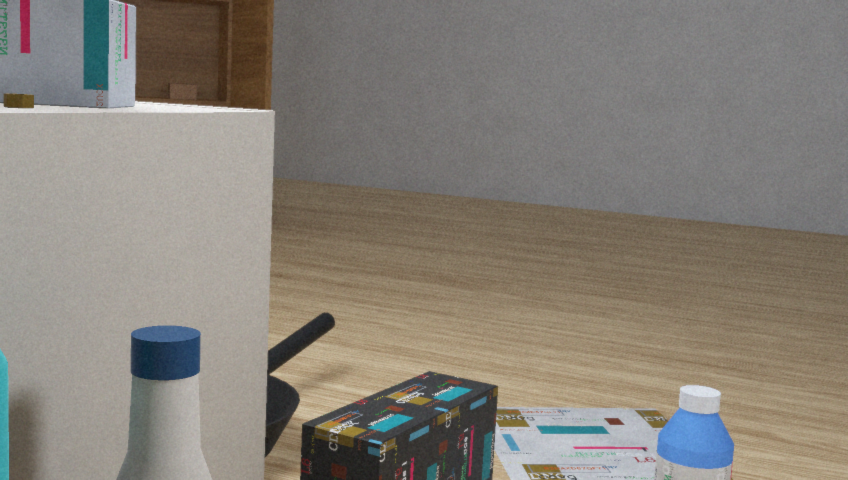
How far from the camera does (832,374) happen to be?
4.412 ft

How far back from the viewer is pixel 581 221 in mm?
2819

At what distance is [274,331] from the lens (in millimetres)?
1420

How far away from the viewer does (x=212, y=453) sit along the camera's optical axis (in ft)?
2.082

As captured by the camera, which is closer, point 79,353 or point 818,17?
point 79,353

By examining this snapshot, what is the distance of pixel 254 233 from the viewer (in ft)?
2.138

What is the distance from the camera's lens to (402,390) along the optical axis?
2.720 feet

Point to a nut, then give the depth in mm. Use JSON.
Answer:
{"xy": [18, 100], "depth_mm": 512}

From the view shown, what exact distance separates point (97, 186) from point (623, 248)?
6.388 ft

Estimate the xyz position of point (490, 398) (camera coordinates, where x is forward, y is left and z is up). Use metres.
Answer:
(0.847, -0.055, -0.130)

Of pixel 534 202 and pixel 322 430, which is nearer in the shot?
pixel 322 430

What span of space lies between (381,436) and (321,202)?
2.257 meters

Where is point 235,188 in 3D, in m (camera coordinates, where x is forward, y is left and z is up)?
(0.627, 0.115, 0.031)

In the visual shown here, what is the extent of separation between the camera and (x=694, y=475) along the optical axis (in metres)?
0.766

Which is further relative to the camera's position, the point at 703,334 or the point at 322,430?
the point at 703,334

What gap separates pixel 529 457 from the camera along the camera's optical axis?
98.2 centimetres

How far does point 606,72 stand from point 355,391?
2.100 metres

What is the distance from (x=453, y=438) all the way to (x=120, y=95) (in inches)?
14.65
